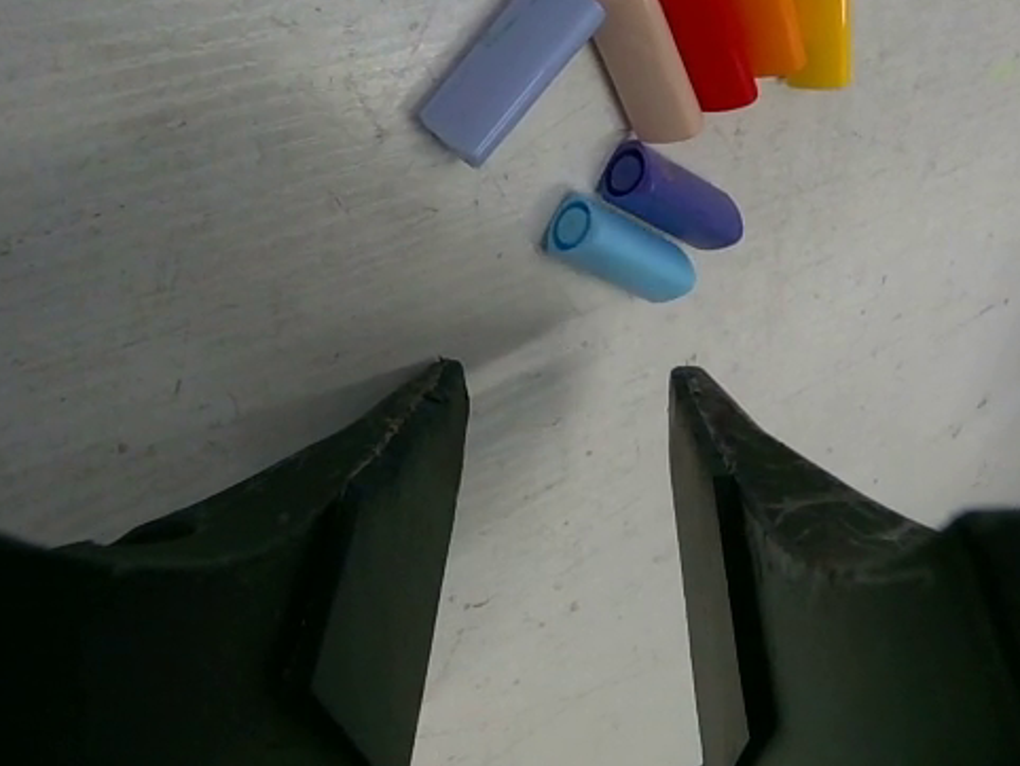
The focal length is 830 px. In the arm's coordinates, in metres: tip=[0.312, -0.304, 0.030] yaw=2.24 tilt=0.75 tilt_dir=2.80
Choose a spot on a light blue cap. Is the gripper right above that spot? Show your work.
Light blue cap: at (621, 246)
Going straight down, the gripper lands at: (520, 347)
Gap right in the picture ≈ 0.016 m
Gap up in the picture ≈ 0.022 m
Picture right, in the arm's axes = (cos(yaw), sin(yaw)) = (cos(2.24), sin(2.24)) = (-0.620, 0.784)
Picture up, in the arm's axes = (-sin(yaw), cos(yaw)) = (-0.784, -0.620)
Move = gap right × picture right + gap up × picture up = 0.016 × (-0.620, 0.784) + 0.022 × (-0.784, -0.620) = (-0.027, -0.001) m
New position = tip + move = (0.312, -0.304) + (-0.027, -0.001) = (0.285, -0.305) m
Length of the move = √((-0.027)² + (-0.001)²) = 0.027 m
Lined up (within 0.02 m)? 0.027 ≥ 0.02, so no
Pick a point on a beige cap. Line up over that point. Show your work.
Beige cap: at (646, 49)
Going straight down, the gripper lands at: (520, 347)
Gap right in the picture ≈ 0.021 m
Gap up in the picture ≈ 0.056 m
Picture right, in the arm's axes = (cos(yaw), sin(yaw)) = (cos(2.24), sin(2.24)) = (-0.620, 0.784)
Picture up, in the arm's axes = (-sin(yaw), cos(yaw)) = (-0.784, -0.620)
Move = gap right × picture right + gap up × picture up = 0.021 × (-0.620, 0.784) + 0.056 × (-0.784, -0.620) = (-0.057, -0.018) m
New position = tip + move = (0.312, -0.304) + (-0.057, -0.018) = (0.255, -0.322) m
Length of the move = √((-0.057)² + (-0.018)²) = 0.060 m
Lined up before the move (within 0.02 m)? 0.060 ≥ 0.02, so no
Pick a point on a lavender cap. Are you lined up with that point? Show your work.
Lavender cap: at (508, 66)
Going straight down, the gripper lands at: (520, 347)
Gap right in the picture ≈ -0.005 m
Gap up in the picture ≈ 0.056 m
Picture right, in the arm's axes = (cos(yaw), sin(yaw)) = (cos(2.24), sin(2.24)) = (-0.620, 0.784)
Picture up, in the arm's axes = (-sin(yaw), cos(yaw)) = (-0.784, -0.620)
Move = gap right × picture right + gap up × picture up = -0.005 × (-0.620, 0.784) + 0.056 × (-0.784, -0.620) = (-0.041, -0.039) m
New position = tip + move = (0.312, -0.304) + (-0.041, -0.039) = (0.271, -0.343) m
Length of the move = √((-0.041)² + (-0.039)²) = 0.057 m
Lined up (within 0.02 m)? 0.057 ≥ 0.02, so no
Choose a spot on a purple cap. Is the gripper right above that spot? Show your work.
Purple cap: at (669, 191)
Going straight down, the gripper lands at: (520, 347)
Gap right in the picture ≈ 0.026 m
Gap up in the picture ≈ 0.030 m
Picture right, in the arm's axes = (cos(yaw), sin(yaw)) = (cos(2.24), sin(2.24)) = (-0.620, 0.784)
Picture up, in the arm's axes = (-sin(yaw), cos(yaw)) = (-0.784, -0.620)
Move = gap right × picture right + gap up × picture up = 0.026 × (-0.620, 0.784) + 0.030 × (-0.784, -0.620) = (-0.040, 0.002) m
New position = tip + move = (0.312, -0.304) + (-0.040, 0.002) = (0.272, -0.302) m
Length of the move = √((-0.040)² + 0.002²) = 0.040 m
Lined up (within 0.02 m)? 0.040 ≥ 0.02, so no
